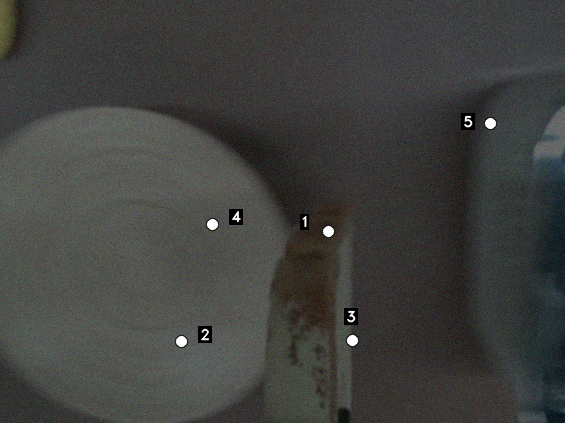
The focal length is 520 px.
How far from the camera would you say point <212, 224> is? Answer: 48 centimeters.
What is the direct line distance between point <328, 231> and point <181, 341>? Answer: 38 centimeters.
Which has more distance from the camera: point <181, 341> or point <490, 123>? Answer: Point <181, 341>.
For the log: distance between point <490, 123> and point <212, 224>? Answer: 26 centimeters.
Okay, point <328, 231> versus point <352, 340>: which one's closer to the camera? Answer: Point <328, 231>.
